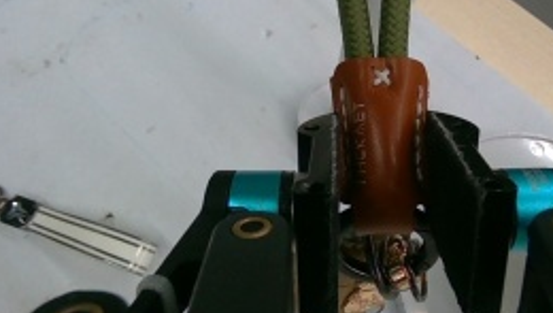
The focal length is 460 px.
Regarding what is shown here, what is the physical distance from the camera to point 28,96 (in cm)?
30.7

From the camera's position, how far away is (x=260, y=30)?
322 mm

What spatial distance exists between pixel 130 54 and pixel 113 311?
0.921 feet

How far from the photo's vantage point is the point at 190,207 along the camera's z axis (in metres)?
0.279

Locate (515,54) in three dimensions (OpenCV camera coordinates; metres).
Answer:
(0.183, -0.078, 0.331)

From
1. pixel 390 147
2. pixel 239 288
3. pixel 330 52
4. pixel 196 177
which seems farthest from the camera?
pixel 330 52

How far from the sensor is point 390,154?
9.2 centimetres

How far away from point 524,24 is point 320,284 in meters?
0.347

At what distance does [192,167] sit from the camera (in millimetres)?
287

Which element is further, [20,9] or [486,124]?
[20,9]

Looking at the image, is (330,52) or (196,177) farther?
(330,52)

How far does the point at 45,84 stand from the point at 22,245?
10.2 centimetres

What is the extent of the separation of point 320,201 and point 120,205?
226mm

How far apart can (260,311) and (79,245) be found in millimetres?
225

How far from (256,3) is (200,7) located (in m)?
0.039

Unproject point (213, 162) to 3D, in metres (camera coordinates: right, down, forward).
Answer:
(-0.037, 0.004, 0.288)

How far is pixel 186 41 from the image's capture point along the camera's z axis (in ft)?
1.049

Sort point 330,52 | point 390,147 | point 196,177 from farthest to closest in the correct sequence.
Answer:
point 330,52 > point 196,177 > point 390,147

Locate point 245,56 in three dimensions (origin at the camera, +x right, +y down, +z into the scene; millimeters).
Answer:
(-20, -68, 314)

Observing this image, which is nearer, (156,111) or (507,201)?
(507,201)

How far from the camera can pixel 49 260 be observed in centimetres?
27.1

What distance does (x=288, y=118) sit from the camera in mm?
297

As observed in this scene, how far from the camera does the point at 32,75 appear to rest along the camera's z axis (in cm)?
31.3
